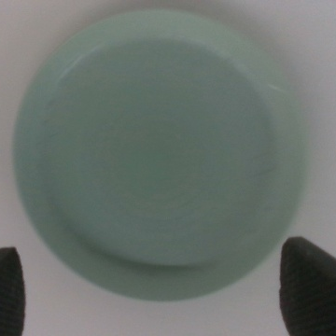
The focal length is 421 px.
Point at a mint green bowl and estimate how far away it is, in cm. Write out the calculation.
Pixel: (158, 148)
Opposite edges: (14, 154), (305, 154)
Size in pixels = 305 − 14 = 291 px
Actual size ≈ 19.3 cm
Distance = focal length × actual size / size in pixels = 421 × 19.3 / 291 = 27.9 cm
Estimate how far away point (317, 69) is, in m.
0.28
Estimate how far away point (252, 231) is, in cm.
28.0
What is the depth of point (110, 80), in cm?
28.2
